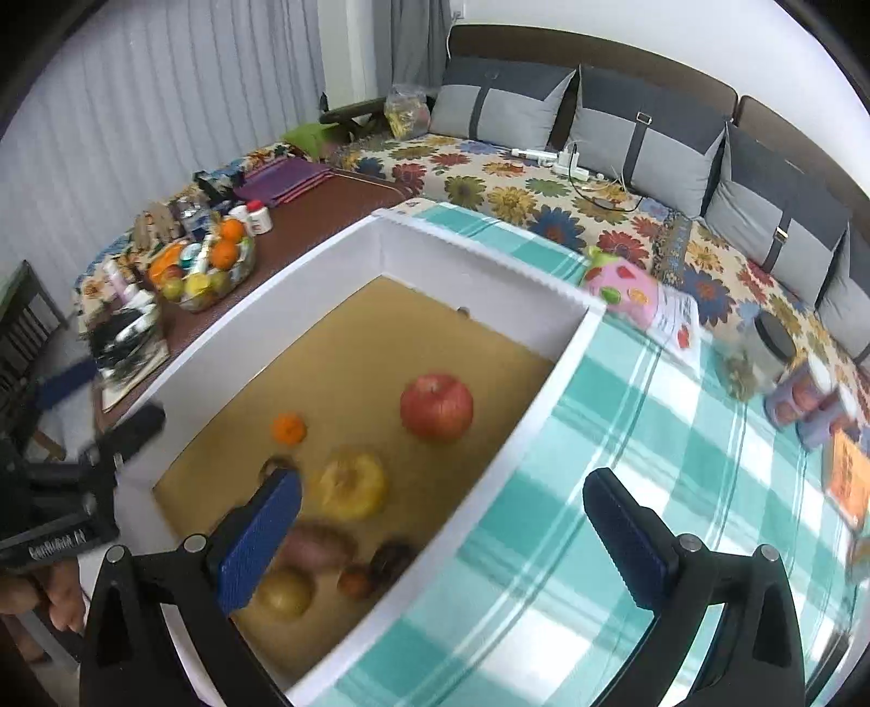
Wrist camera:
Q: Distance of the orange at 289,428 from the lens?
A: around 12.5 inches
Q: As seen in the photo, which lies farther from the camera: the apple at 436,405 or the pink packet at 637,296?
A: the pink packet
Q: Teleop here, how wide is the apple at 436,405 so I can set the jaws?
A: around 2.6 inches
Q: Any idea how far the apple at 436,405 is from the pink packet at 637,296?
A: around 12.5 inches
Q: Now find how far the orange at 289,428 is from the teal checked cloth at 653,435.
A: around 15.8 inches
